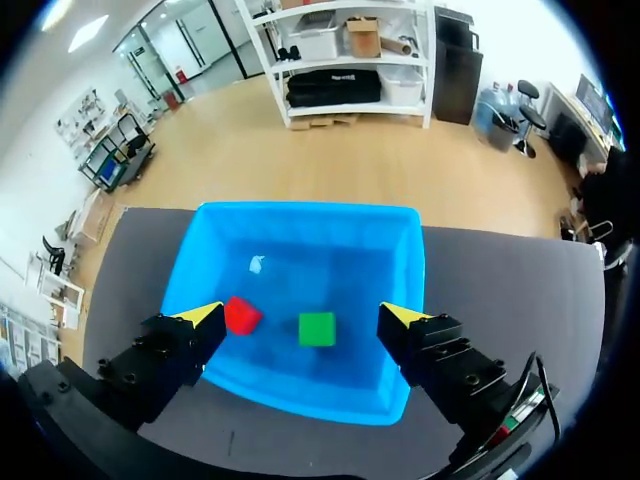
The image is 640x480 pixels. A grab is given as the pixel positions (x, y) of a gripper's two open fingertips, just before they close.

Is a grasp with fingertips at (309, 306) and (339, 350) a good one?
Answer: Yes

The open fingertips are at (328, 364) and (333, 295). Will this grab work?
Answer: Yes

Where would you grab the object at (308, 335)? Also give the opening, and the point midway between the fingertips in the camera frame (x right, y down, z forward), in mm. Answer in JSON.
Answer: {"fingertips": [[294, 330], [347, 329]], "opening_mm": 53, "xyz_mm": [12, 94, 191]}

